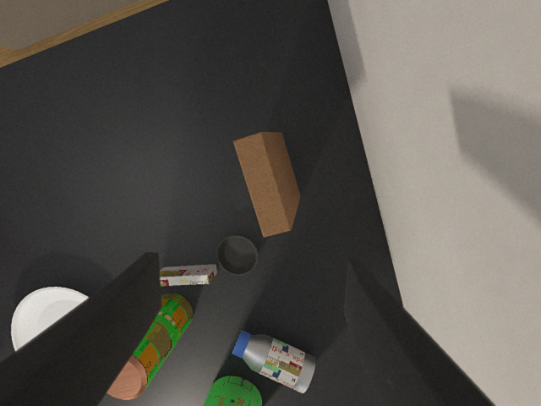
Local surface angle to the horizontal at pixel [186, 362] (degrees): 0
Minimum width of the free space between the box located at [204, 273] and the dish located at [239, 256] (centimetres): 1.0
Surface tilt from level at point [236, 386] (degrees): 90
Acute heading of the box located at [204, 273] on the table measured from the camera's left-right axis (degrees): 6
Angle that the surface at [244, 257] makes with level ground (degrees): 0
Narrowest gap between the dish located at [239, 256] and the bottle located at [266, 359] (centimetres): 7.1
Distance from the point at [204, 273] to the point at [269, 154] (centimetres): 20.8
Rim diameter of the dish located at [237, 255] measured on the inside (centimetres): 4.8
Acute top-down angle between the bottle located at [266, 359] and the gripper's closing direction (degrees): 21
